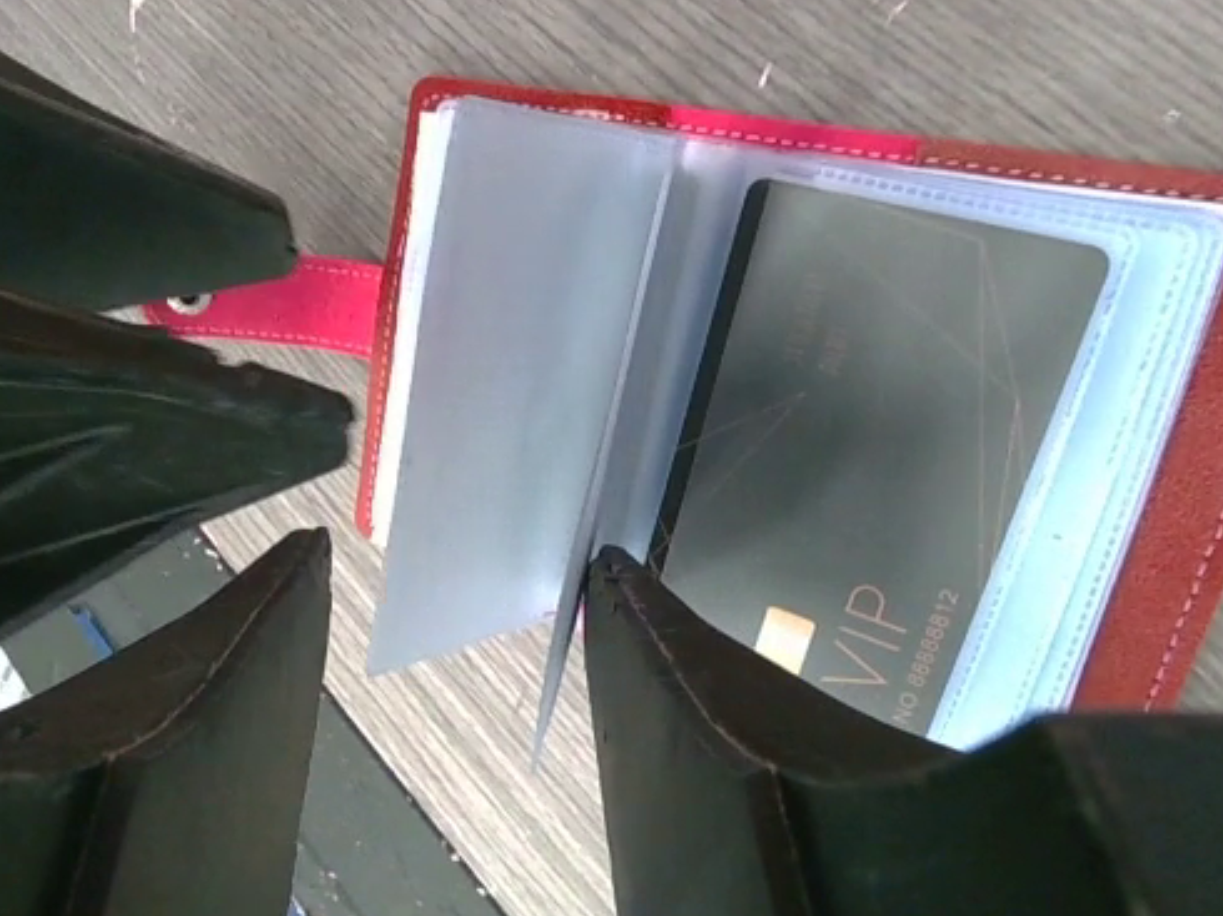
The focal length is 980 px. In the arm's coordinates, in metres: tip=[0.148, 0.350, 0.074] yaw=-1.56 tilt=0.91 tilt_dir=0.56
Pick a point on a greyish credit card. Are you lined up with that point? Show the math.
Greyish credit card: pixel (892, 350)
Going straight down, the gripper lands at: (522, 536)
Error right in the picture ≈ 0.051 m
Error up in the picture ≈ 0.031 m
Picture right, in the arm's axes = (cos(yaw), sin(yaw)) = (cos(-1.56), sin(-1.56)) = (0.011, -1.000)
Picture up, in the arm's axes = (-sin(yaw), cos(yaw)) = (1.000, 0.011)
Move = error right × picture right + error up × picture up = 0.051 × (0.011, -1.000) + 0.031 × (1.000, 0.011) = (0.032, -0.051) m
New position = tip + move = (0.148, 0.350) + (0.032, -0.051) = (0.180, 0.299) m
Distance to move = √(0.032² + (-0.051)²) = 0.060 m
Lined up (within 0.02 m)? 0.060 ≥ 0.02, so no
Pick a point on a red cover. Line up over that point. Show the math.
Red cover: pixel (1196, 520)
Going straight down, the gripper lands at: (522, 536)
Error right in the picture ≈ 0.094 m
Error up in the picture ≈ 0.008 m
Picture right, in the arm's axes = (cos(yaw), sin(yaw)) = (cos(-1.56), sin(-1.56)) = (0.011, -1.000)
Picture up, in the arm's axes = (-sin(yaw), cos(yaw)) = (1.000, 0.011)
Move = error right × picture right + error up × picture up = 0.094 × (0.011, -1.000) + 0.008 × (1.000, 0.011) = (0.009, -0.094) m
New position = tip + move = (0.148, 0.350) + (0.009, -0.094) = (0.157, 0.256) m
Distance to move = √(0.009² + (-0.094)²) = 0.094 m
Lined up before the move (within 0.02 m)? 0.094 ≥ 0.02, so no
